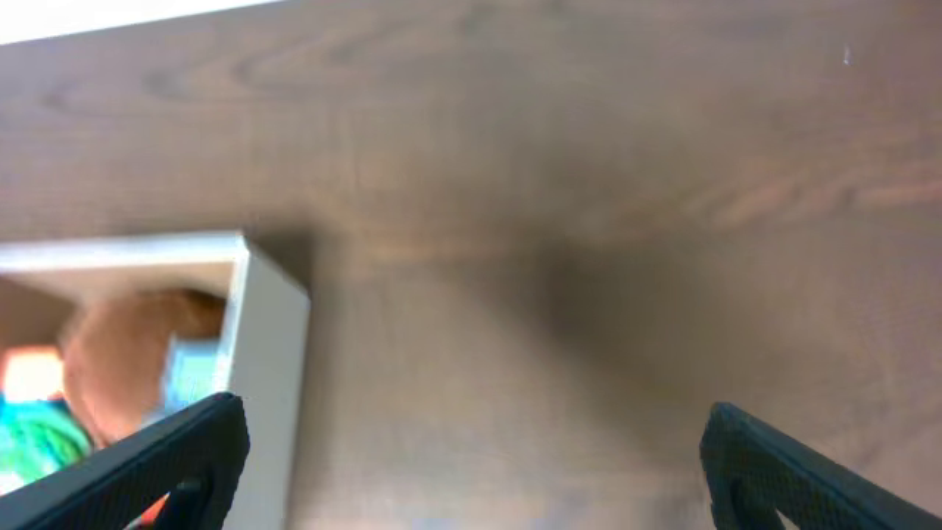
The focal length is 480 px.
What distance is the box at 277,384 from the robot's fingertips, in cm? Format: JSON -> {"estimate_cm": 25.2}
